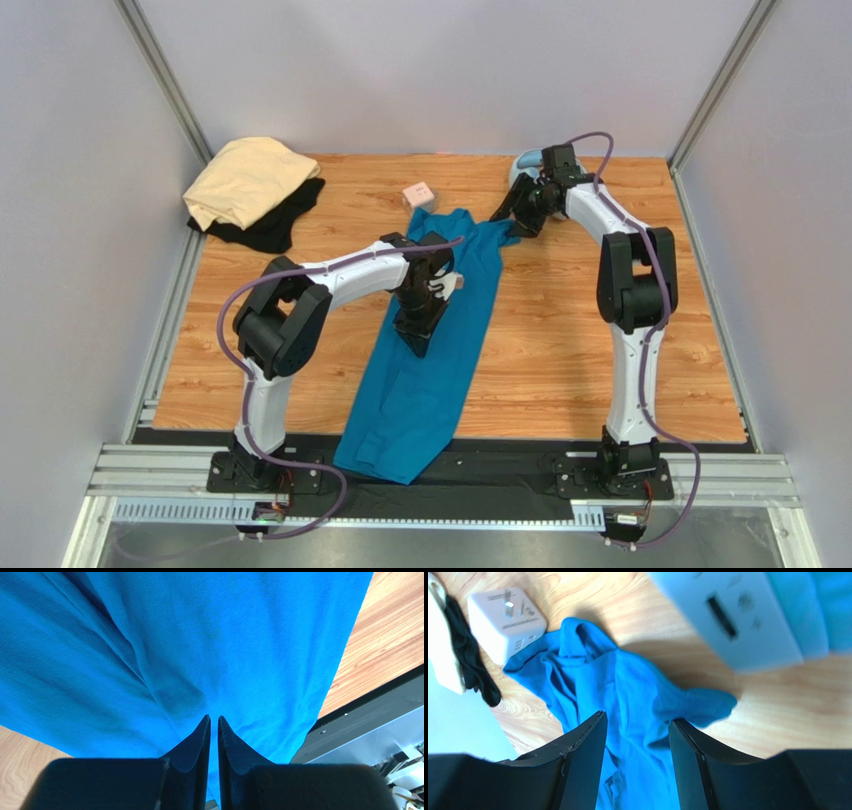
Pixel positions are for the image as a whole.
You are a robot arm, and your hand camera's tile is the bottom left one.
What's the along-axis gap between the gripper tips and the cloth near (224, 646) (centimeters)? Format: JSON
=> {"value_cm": 1.9}
